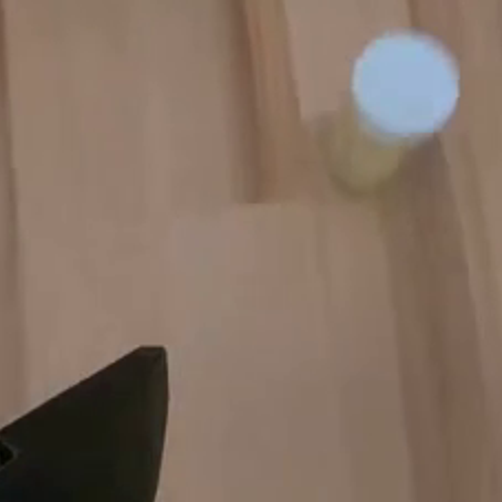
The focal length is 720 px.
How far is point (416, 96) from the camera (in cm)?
17.3
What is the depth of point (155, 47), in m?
0.24
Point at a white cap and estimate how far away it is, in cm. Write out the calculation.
Pixel: (408, 71)
Edge pixels: (352, 86), (456, 86)
Apparent span = 456 - 352 = 104 px
Real span ~ 2.5 cm
Depth = focal length * real span / apparent span = 720 * 2.5 / 104 = 17.3 cm
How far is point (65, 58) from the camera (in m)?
0.23
